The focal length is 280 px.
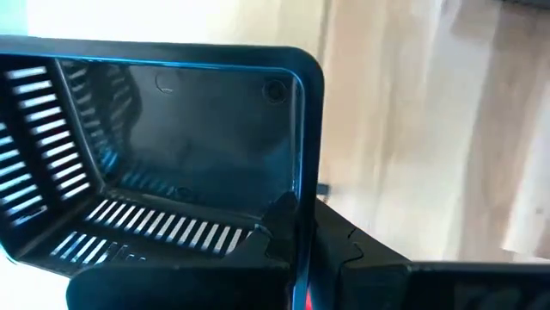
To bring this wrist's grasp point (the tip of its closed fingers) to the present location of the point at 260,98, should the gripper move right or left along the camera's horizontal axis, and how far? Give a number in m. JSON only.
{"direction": "left", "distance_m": 0.019}

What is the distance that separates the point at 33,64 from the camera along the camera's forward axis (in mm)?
155

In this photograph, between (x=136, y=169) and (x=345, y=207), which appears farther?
(x=345, y=207)

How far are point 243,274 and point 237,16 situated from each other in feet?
1.010

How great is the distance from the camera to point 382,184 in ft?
0.902

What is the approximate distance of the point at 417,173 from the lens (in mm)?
264

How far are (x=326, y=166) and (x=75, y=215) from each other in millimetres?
215

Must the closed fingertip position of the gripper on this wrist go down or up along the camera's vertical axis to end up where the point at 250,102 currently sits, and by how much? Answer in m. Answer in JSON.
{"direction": "up", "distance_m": 0.049}

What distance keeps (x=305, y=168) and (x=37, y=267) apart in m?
0.166

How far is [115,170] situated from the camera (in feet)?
0.632

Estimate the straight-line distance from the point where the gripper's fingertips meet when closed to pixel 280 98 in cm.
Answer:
6.1

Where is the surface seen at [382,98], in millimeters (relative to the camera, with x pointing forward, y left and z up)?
(263, -100, 56)

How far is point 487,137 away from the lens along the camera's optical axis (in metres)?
0.242

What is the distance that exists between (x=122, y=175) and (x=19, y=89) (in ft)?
0.239

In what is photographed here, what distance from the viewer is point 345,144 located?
0.280 meters

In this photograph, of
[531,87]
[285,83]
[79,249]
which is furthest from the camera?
[531,87]

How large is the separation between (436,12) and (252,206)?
0.228 meters

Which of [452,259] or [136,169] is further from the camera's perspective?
[452,259]

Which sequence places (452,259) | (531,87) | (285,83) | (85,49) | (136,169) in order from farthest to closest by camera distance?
(452,259), (531,87), (136,169), (285,83), (85,49)

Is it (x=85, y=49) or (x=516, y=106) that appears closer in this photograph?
(x=85, y=49)

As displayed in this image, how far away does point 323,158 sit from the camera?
11.37 inches

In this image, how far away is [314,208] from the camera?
3.39 inches

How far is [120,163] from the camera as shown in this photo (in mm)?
189

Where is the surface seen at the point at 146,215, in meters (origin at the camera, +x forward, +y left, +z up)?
(0.181, 0.085, -0.038)

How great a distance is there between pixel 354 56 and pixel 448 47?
0.079 m

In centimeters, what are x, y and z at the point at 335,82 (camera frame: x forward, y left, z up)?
(27.3, -5.8, 7.4)

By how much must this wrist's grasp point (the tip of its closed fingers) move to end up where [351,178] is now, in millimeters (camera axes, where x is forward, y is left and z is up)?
(174, -65, -2)
